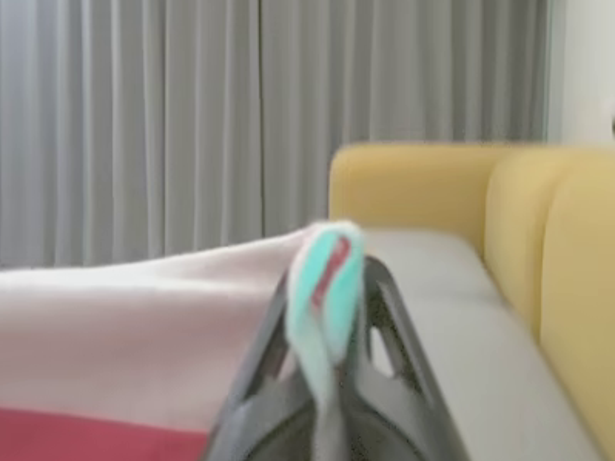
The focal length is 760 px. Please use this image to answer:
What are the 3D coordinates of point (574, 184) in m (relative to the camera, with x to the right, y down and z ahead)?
(0.493, -0.086, 1.389)

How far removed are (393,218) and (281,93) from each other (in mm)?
1221

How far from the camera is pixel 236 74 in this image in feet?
12.45

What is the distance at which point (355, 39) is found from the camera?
3703mm

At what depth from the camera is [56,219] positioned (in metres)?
4.02

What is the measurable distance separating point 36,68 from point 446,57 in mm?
2105

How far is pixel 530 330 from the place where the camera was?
1630mm

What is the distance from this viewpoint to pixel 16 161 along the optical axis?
4.02 meters

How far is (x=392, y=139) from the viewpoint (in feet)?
12.05

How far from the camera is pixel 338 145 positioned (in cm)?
376.1

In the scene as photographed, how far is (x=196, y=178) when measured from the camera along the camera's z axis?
3.86 meters

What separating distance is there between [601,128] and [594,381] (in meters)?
1.54

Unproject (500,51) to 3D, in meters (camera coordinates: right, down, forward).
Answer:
(0.928, -0.864, 3.623)

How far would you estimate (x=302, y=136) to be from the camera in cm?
378.5

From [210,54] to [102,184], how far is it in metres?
0.88

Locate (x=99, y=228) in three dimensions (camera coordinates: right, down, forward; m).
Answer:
(-1.088, -0.009, 3.995)
